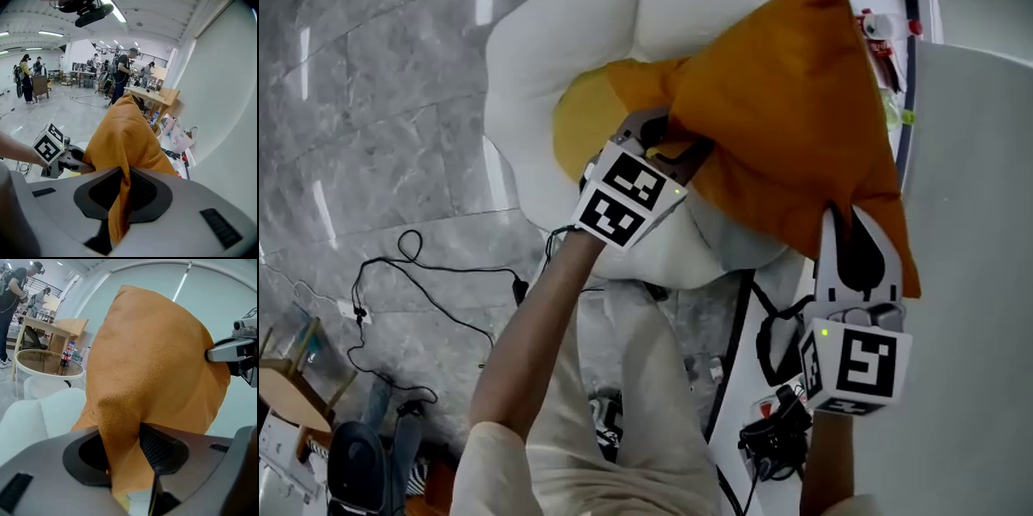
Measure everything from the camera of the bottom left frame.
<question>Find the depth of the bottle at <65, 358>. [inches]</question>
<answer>19.5 inches from the camera.</answer>
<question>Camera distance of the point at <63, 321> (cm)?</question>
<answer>The point at <63, 321> sits about 113.2 centimeters away.</answer>
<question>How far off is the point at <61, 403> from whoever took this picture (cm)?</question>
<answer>Roughly 27.9 centimeters from the viewpoint.</answer>
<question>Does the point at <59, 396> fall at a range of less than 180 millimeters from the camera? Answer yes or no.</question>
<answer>No.</answer>
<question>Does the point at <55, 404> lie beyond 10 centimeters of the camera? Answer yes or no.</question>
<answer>Yes.</answer>
